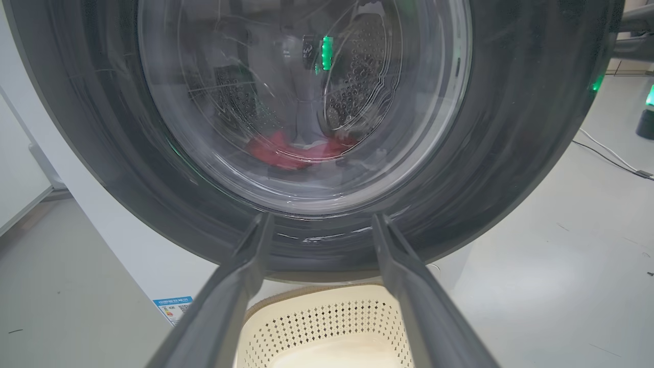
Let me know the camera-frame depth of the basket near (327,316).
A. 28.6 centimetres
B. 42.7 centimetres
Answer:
B.
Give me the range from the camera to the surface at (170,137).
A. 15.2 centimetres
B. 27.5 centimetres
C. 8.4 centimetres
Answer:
B.
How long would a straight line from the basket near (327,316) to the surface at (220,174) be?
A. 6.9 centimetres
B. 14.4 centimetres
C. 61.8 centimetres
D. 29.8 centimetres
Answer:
D.
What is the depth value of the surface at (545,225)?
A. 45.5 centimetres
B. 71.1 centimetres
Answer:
B.
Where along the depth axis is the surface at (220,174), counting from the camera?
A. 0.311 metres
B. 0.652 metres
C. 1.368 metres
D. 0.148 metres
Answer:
A.
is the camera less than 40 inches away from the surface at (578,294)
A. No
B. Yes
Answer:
B.
